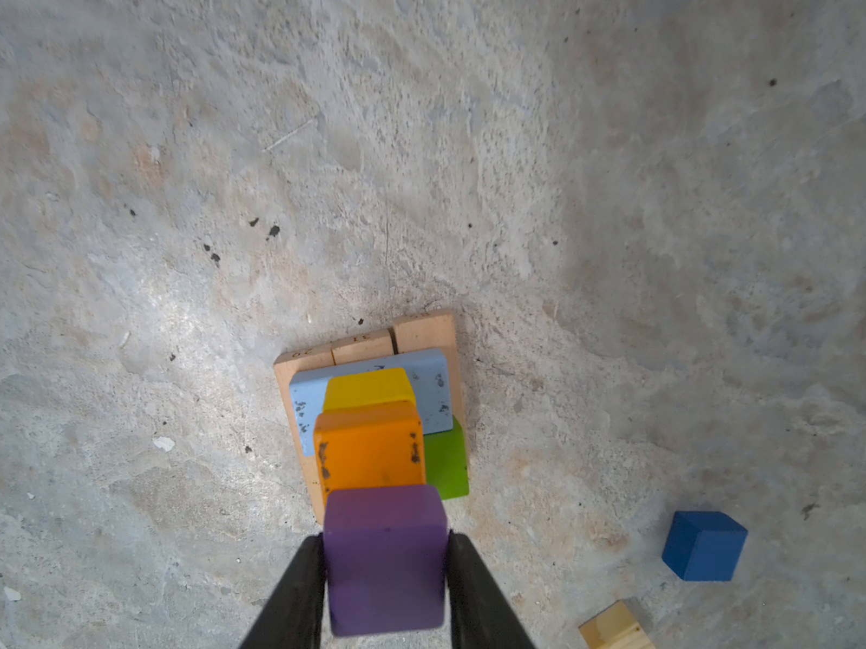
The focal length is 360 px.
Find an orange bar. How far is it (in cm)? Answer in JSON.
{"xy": [368, 440], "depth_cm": 9.5}
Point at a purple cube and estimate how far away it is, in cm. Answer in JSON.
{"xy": [387, 532], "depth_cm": 8.5}
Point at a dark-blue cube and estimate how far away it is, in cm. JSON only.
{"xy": [708, 537], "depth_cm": 18.8}
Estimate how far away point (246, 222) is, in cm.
14.8
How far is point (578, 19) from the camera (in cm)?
14.0
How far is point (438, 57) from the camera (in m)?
0.139
